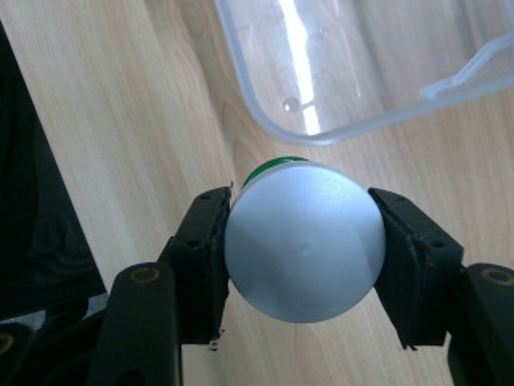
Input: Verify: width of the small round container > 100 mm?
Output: No.
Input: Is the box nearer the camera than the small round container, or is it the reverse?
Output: The small round container.
